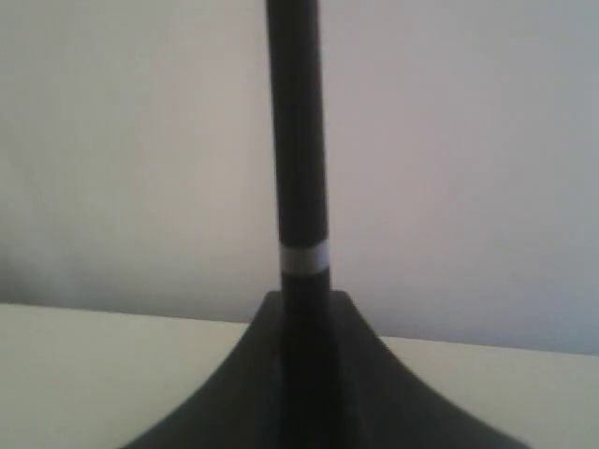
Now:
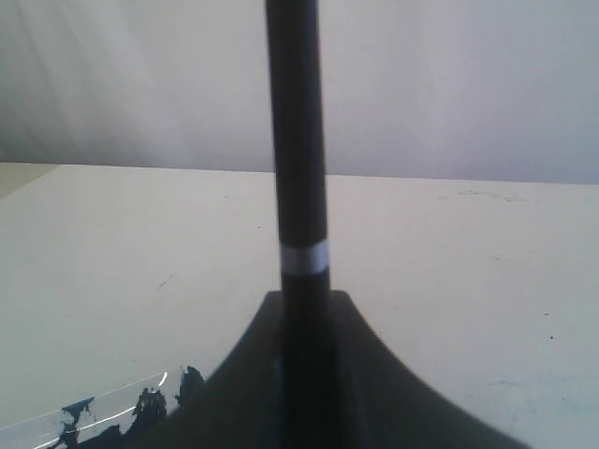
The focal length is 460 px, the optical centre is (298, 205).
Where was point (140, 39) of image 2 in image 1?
[35, 184]
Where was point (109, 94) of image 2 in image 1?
out of view
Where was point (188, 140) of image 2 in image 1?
[81, 279]
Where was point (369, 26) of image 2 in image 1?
[264, 198]
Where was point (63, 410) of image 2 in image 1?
out of view
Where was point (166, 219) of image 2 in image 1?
[57, 380]
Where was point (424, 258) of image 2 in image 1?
hidden
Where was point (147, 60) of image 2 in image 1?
[40, 203]
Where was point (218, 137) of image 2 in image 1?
[115, 277]
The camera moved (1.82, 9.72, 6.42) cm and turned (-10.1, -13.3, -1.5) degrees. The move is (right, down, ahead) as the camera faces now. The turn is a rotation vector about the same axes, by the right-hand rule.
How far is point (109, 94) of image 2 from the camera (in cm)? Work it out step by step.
Same point in image 1: out of view, so can't triangulate
Depth ≈ 98.6 cm
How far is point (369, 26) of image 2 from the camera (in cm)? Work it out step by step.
Same point in image 1: (264, 198)
Lens distortion: small
Corrected for the turn = (264, 198) rotated by (10.1, 13.3, 1.5) degrees = (373, 115)
Disparity in y = 115 − 26 = 89 px
Pixels from centre = 115 − 205 = -90 px
Depth = (focal length × move down − pixels from centre × move ahead) ÷ disparity = (460 × 9.72 − (-90) × 6.42) ÷ 89 = (4471.2 − (-577.8)) ÷ 89 = 5049 ÷ 89 = 56.7 cm
